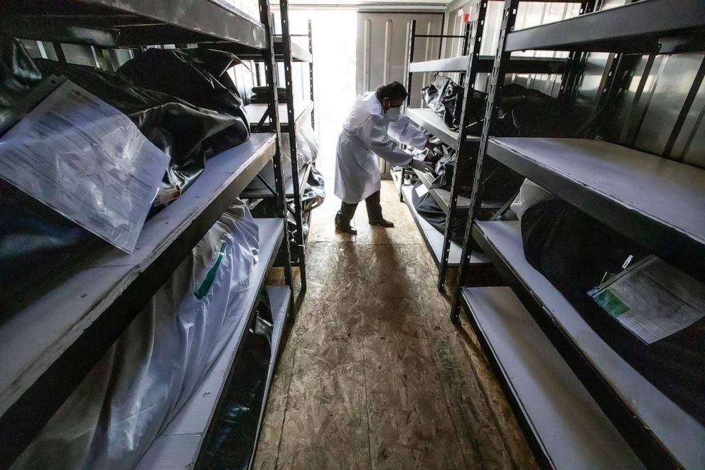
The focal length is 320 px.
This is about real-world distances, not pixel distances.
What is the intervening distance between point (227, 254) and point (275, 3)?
3.63 m

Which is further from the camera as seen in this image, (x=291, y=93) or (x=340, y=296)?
(x=340, y=296)

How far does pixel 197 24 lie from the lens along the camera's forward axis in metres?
0.65

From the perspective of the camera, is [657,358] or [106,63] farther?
[106,63]

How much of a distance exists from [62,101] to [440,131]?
5.93 feet

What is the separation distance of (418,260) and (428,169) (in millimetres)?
678

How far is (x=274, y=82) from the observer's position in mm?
1224

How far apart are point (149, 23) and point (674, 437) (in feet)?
5.67

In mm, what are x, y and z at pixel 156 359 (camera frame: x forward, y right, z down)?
(656, -405, 257)

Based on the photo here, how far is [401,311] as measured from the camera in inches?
71.1

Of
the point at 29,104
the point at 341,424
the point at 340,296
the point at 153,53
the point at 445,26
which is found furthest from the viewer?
the point at 445,26

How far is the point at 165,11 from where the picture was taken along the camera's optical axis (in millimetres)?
538

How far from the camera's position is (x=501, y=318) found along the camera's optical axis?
1.42 m

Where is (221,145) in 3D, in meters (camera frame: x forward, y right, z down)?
(1.05, -0.43, -0.30)

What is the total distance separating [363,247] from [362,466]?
1537 millimetres

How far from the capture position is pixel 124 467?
0.54 meters

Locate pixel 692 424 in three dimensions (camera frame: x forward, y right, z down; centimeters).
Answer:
(67, 72, 40)

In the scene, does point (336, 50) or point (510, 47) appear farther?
point (336, 50)

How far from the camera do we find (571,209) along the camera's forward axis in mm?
1110

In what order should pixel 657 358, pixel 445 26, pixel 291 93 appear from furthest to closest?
pixel 445 26 > pixel 291 93 > pixel 657 358

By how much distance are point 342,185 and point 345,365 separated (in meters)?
1.54

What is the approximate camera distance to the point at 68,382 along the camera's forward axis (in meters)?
0.36

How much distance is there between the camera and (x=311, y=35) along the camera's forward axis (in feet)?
9.36
